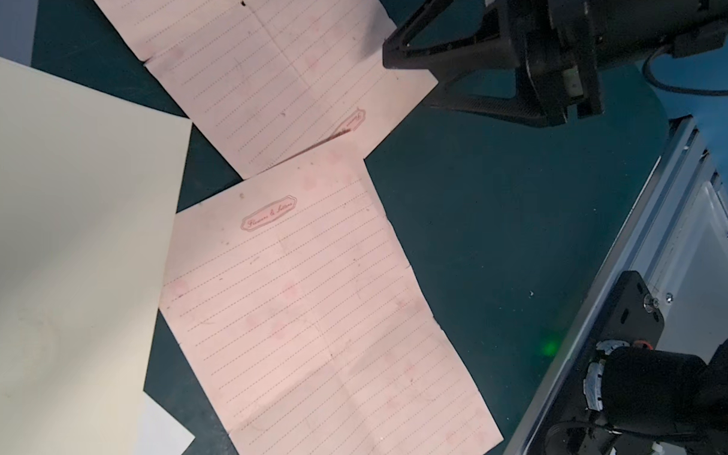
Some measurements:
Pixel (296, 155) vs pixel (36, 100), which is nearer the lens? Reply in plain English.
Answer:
It looks like pixel (36, 100) is nearer.
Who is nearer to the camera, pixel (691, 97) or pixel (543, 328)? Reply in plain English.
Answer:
The nearer one is pixel (543, 328).
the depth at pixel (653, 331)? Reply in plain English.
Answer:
Depth: 38.4 centimeters.
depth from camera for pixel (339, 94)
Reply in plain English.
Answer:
That's 24.6 centimeters.
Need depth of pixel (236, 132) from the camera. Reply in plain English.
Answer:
Roughly 21.2 centimeters from the viewpoint.
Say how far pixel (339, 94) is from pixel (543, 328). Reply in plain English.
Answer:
About 22.9 centimeters apart.
